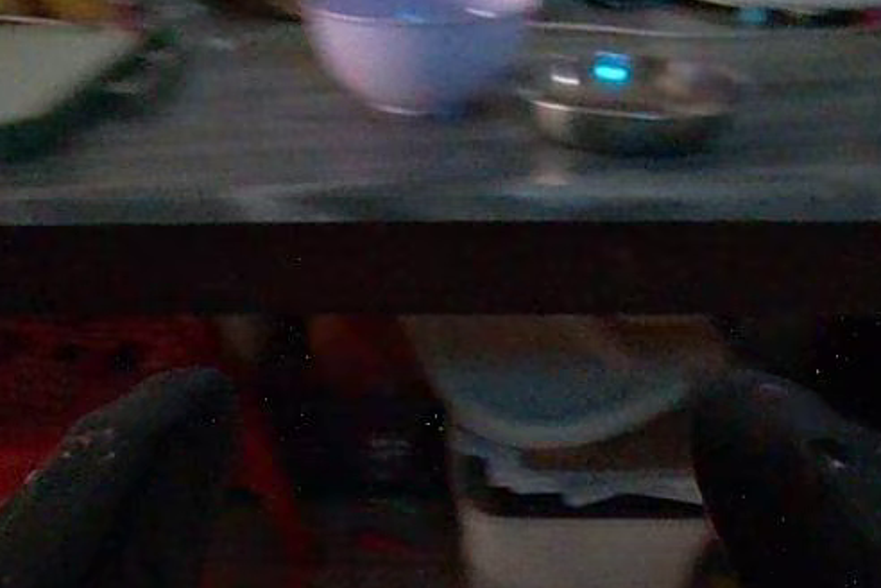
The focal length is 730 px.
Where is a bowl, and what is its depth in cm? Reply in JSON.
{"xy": [418, 47], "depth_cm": 38.6}
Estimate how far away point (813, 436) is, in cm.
7.8
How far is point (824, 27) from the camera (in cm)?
62.5
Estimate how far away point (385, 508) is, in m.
1.086
